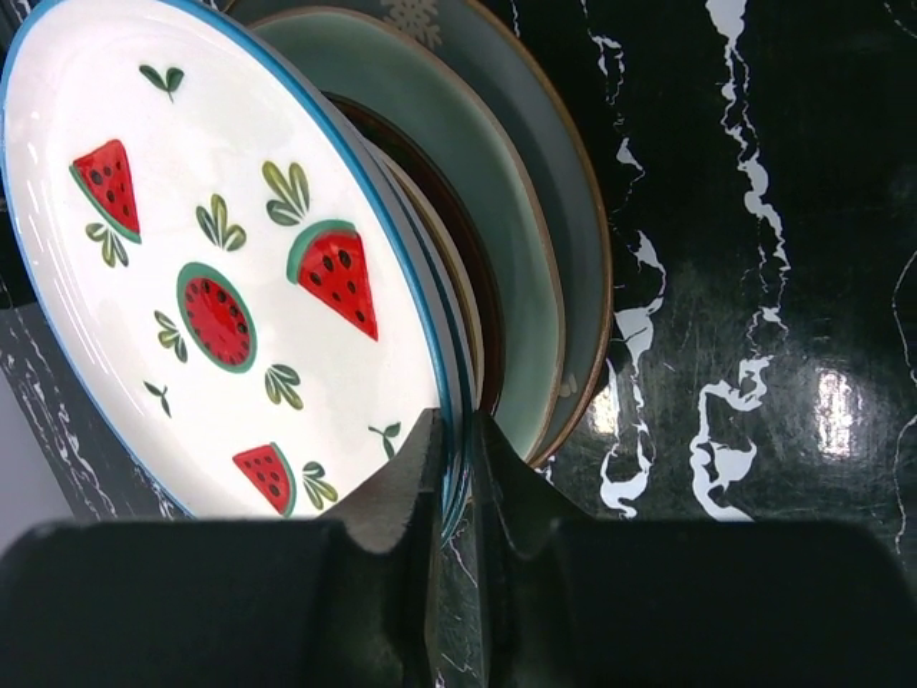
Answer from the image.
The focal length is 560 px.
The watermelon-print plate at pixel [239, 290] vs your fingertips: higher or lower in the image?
higher
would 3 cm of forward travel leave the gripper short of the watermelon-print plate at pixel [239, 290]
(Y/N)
Y
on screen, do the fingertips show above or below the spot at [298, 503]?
above
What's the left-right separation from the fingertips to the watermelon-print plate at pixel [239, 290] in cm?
left 7.2 cm
